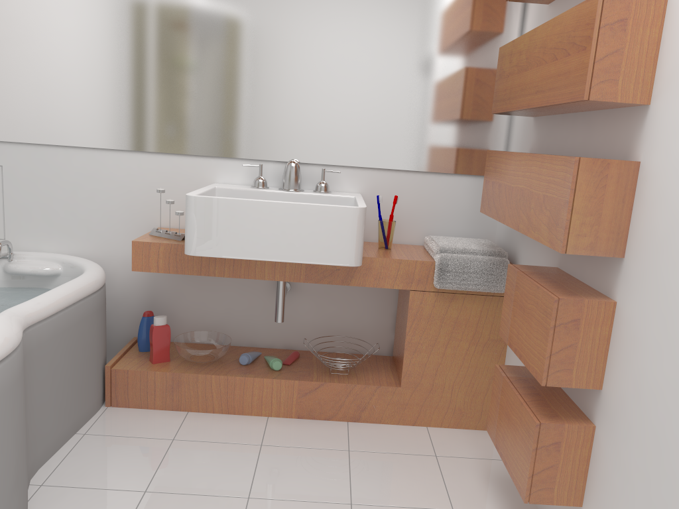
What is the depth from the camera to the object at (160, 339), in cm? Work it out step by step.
Edges: (160, 315), (160, 362)
Real span across the line of sight ≈ 20.2 cm
Span in pixels = 362 - 315 = 47 px
Focal length ≈ 590 px
Distance = focal length * real span / span in pixels = 590 * 20.2 / 47 = 253.6 cm
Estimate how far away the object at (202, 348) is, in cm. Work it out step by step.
Edges: (173, 341), (231, 341)
Real span across the line of sight ≈ 25.0 cm
Span in pixels = 231 - 173 = 58 px
Distance = focal length * real span / span in pixels = 590 * 25.0 / 58 = 254.3 cm
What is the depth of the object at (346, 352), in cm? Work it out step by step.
Edges: (305, 347), (379, 347)
Real span across the line of sight ≈ 32.3 cm
Span in pixels = 379 - 305 = 74 px
Distance = focal length * real span / span in pixels = 590 * 32.3 / 74 = 257.5 cm
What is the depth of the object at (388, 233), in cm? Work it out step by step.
Edges: (387, 219), (382, 249)
Real span across the line of sight ≈ 13.0 cm
Span in pixels = sqrt((387 - 382)^2 + (249 - 219)^2) = 30 px
Distance = focal length * real span / span in pixels = 590 * 13.0 / 30 = 255.7 cm
